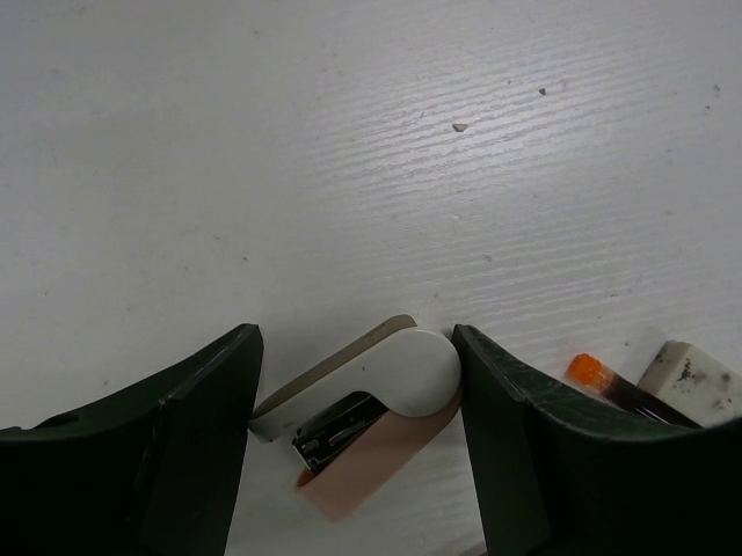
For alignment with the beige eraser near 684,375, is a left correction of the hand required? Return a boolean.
False
